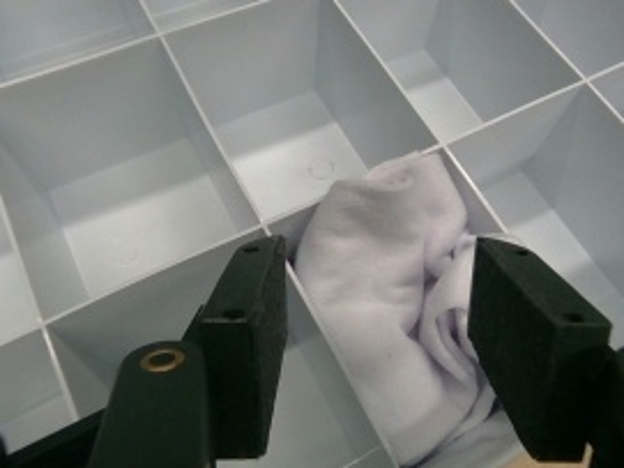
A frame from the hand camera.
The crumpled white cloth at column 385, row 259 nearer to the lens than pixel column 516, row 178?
Yes
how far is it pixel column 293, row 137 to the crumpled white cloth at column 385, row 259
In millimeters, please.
114
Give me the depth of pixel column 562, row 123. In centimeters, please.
24.0
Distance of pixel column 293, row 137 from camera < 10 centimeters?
No
